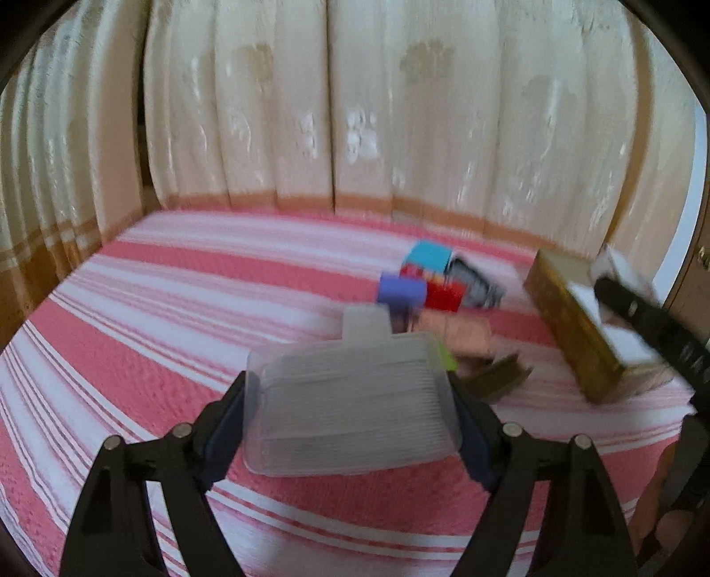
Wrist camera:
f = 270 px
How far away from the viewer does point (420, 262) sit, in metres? 0.293 metres
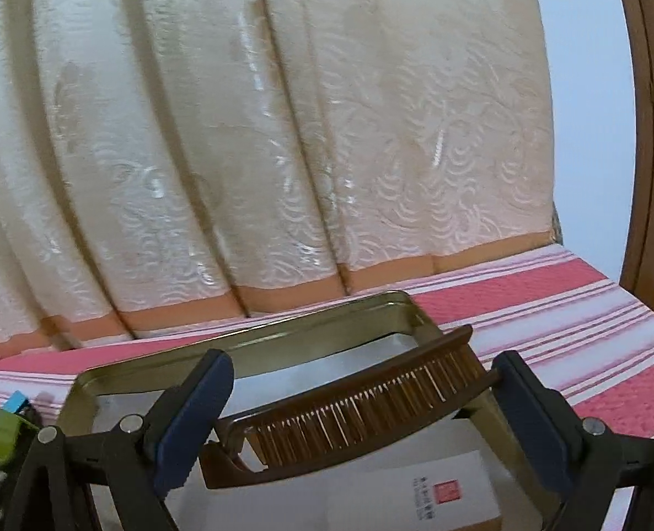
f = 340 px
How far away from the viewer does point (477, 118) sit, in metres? 0.266 metres
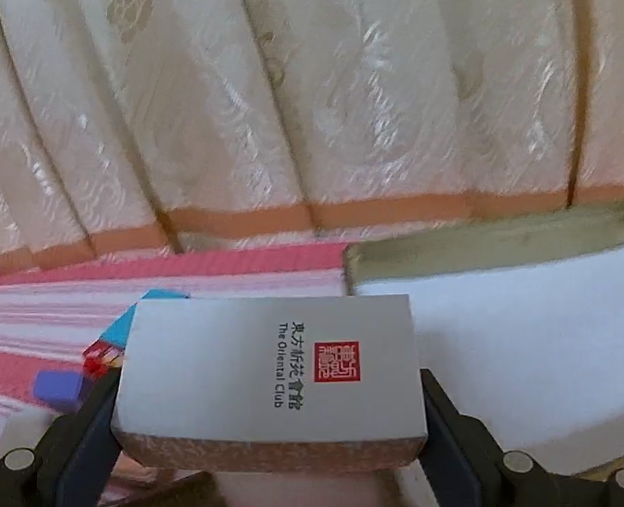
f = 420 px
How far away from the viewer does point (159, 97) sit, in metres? 0.362 metres
